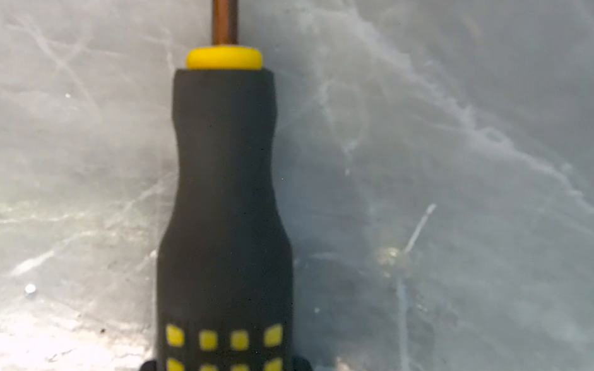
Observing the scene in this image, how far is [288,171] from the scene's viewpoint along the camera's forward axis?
9.1cm

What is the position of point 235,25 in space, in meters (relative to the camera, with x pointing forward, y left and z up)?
(0.079, 0.012, 0.029)

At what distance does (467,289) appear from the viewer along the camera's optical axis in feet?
0.331

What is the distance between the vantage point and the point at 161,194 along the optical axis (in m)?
0.090

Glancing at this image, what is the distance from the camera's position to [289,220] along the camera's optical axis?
9.4cm

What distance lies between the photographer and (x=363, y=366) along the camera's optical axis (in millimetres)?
104

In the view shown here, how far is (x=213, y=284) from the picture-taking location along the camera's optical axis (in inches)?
2.76

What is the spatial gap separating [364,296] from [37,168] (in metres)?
0.077

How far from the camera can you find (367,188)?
0.307 feet

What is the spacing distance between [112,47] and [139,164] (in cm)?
2.4

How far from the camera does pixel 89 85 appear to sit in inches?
3.27

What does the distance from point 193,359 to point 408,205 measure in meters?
0.052

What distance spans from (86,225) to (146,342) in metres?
0.029

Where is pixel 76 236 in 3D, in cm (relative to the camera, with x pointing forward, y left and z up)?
(9.1, 5.0, -1.1)

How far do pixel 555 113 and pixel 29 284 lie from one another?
11.9 centimetres

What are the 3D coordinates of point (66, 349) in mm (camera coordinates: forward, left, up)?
(97, 54, -36)

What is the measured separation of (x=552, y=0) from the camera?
0.087 m

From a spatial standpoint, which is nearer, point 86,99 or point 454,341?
point 86,99

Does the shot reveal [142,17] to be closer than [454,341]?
Yes
